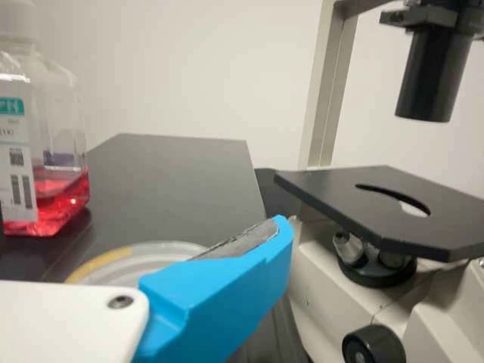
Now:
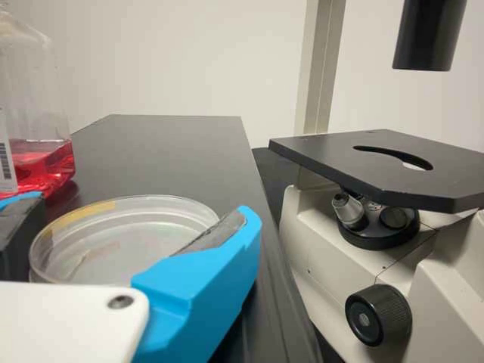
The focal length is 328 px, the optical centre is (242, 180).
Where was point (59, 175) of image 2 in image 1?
[75, 201]
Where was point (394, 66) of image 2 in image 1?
[396, 113]
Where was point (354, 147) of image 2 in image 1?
[355, 186]
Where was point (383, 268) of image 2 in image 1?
[380, 307]
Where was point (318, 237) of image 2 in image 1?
[318, 270]
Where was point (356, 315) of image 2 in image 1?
[353, 354]
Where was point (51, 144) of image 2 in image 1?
[70, 172]
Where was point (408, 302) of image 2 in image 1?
[403, 345]
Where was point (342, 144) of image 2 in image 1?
[344, 182]
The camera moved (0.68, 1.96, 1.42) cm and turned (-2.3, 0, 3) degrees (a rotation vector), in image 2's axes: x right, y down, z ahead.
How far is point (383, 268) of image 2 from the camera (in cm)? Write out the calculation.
Same point in image 1: (380, 307)
Lens distortion: small
Corrected for the turn = (380, 307) rotated by (2.3, 0, -3) degrees = (384, 285)
Parallax in y = 285 - 268 = 17 px
Pixels from centre = 285 - 180 = 105 px
Depth = (focal length * move down - pixels from centre * move ahead) / parallax = (328 * 1.96 - 105 * 1.42) / 17 = (642.88 - 149.1) / 17 = 493.78 / 17 = 29.0 cm
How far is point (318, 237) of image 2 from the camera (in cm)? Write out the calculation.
Same point in image 1: (318, 270)
Lens distortion: small
Corrected for the turn = (318, 270) rotated by (2.3, 0, -3) degrees = (321, 252)
Parallax in y = 252 - 237 = 15 px
Pixels from centre = 252 - 180 = 72 px
Depth = (focal length * move down - pixels from centre * move ahead) / parallax = (328 * 1.96 - 72 * 1.42) / 15 = (642.88 - 102.24) / 15 = 540.64 / 15 = 36.0 cm
